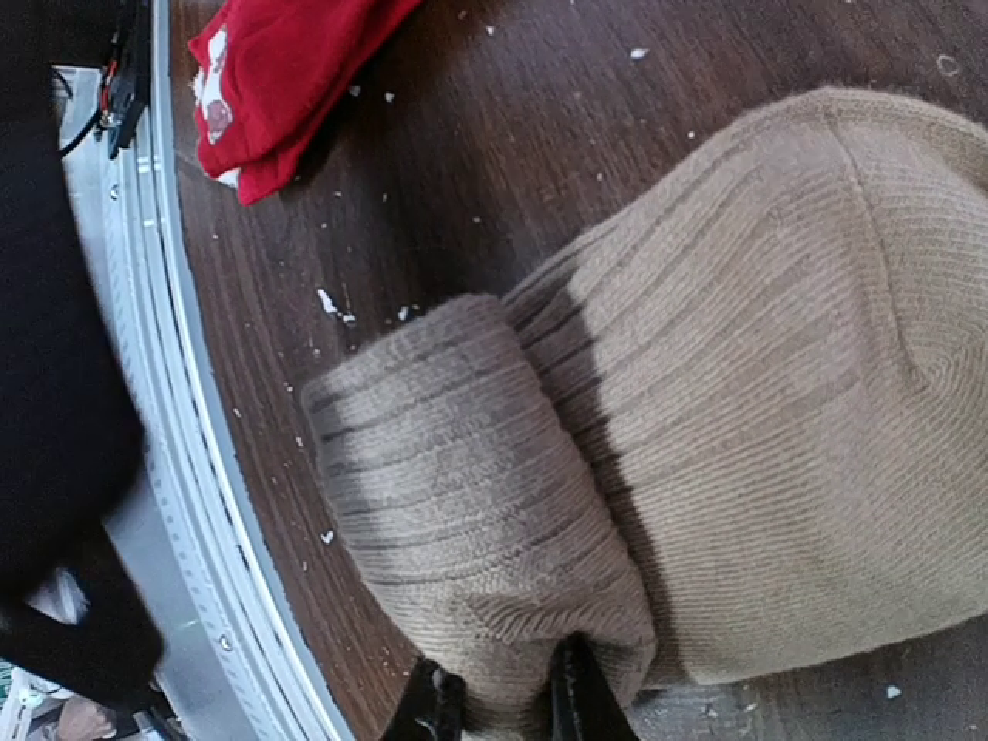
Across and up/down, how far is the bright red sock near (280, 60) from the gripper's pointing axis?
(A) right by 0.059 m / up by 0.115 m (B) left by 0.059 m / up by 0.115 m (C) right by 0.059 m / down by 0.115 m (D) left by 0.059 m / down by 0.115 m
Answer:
(B) left by 0.059 m / up by 0.115 m
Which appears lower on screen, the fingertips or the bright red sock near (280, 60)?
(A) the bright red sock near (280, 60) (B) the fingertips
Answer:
(B) the fingertips
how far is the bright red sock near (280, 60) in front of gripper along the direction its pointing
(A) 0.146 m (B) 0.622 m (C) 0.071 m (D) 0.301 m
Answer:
(C) 0.071 m
